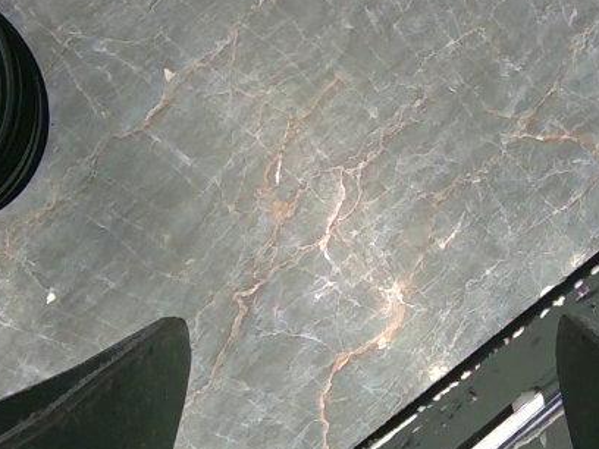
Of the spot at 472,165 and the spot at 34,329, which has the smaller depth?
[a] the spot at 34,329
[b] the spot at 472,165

[a] the spot at 34,329

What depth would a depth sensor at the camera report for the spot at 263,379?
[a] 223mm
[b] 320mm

[b] 320mm

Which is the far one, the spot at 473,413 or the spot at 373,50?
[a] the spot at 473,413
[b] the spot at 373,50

[a] the spot at 473,413

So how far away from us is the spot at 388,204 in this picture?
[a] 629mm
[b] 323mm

[b] 323mm

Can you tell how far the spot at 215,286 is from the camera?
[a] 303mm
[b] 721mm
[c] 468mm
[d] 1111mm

[a] 303mm

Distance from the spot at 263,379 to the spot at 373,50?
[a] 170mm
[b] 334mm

[a] 170mm

